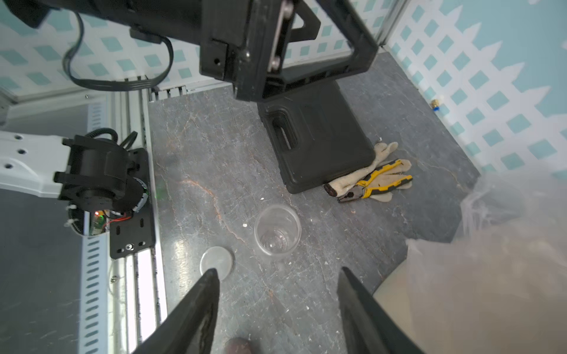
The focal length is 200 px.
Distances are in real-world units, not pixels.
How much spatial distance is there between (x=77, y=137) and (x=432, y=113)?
29.35 inches

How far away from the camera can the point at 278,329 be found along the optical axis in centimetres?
32.8

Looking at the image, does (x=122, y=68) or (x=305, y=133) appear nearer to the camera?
(x=305, y=133)

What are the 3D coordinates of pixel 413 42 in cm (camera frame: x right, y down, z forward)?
(39.7, -35.7, 58.4)

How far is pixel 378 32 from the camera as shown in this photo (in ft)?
2.13

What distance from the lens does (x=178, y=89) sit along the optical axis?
0.53 metres

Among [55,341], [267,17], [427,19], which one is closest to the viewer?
[267,17]

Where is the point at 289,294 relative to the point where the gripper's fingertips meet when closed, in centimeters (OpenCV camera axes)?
(1.8, 15.1, 25.3)

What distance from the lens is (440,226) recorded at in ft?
1.37

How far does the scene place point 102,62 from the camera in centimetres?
45.9

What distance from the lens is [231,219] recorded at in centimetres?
39.0

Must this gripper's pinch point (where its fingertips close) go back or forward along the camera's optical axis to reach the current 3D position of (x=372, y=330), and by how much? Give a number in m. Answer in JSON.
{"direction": "back", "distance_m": 0.031}

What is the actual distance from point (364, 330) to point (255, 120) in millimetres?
458

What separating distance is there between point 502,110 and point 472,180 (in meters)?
0.15

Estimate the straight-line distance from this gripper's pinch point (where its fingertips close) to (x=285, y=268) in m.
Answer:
0.29

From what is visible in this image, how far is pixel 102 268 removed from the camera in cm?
34.1

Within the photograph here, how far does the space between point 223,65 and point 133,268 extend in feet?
1.28

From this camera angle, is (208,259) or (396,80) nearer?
(208,259)

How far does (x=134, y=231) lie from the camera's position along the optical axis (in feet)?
1.18

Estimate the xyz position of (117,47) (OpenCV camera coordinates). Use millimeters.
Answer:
(-362, -259, 443)

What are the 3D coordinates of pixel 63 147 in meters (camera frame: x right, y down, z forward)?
(-0.276, -0.028, 0.253)

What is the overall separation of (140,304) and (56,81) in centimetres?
51.3

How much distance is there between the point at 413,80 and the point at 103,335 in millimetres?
906

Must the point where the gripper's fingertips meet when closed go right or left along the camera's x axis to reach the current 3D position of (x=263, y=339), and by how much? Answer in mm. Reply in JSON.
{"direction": "left", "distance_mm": 26}

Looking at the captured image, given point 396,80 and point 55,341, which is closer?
point 55,341

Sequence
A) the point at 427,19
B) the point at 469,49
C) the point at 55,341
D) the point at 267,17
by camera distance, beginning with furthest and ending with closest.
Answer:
1. the point at 427,19
2. the point at 469,49
3. the point at 55,341
4. the point at 267,17

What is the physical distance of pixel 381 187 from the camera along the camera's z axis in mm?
417
